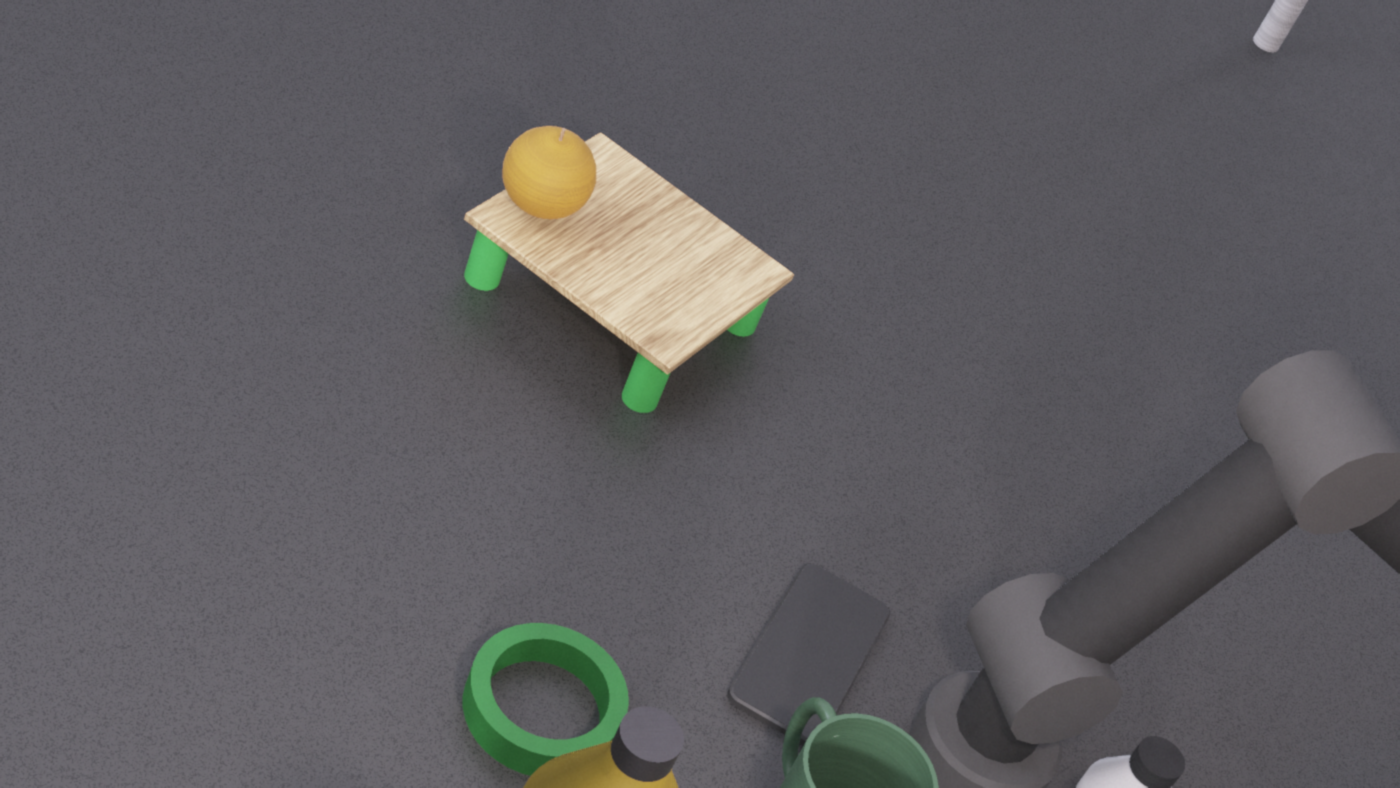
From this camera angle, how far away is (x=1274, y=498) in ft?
4.024

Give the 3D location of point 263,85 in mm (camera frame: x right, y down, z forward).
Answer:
(-343, -243, 1668)

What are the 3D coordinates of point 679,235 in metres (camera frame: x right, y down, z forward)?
(-0.015, -0.119, 1.596)

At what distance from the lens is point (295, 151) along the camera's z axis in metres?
1.626

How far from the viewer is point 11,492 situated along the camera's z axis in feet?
4.354

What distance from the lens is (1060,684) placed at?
1284mm

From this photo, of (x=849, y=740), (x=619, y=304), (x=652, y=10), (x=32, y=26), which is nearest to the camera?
(x=849, y=740)

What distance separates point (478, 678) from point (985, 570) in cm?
41.5

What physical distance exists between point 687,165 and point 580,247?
0.233 m

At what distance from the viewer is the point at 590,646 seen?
134.8cm

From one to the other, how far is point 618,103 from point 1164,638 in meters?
0.636

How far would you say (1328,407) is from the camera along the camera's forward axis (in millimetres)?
1206

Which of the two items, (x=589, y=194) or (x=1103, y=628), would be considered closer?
(x=1103, y=628)

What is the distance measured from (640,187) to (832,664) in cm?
41.7

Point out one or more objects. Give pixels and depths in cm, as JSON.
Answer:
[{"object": "mug", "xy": [852, 752], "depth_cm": 128.2}]

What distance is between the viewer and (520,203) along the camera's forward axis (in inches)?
60.51

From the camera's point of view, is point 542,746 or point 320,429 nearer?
point 542,746

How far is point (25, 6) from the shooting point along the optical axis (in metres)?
1.649
